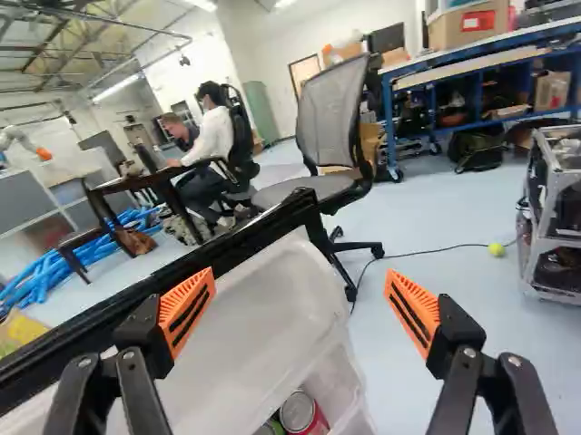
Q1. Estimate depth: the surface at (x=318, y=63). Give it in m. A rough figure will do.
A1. Maybe 5.72 m.

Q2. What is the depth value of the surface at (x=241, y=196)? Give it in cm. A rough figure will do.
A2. Maybe 210 cm.

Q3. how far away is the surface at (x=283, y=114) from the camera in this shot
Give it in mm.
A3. Its depth is about 6548 mm.

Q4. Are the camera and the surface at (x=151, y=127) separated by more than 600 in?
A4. No.

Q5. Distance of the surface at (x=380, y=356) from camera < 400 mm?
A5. No.

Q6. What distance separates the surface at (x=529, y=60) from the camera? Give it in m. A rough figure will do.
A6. Roughly 1.52 m from the viewpoint.

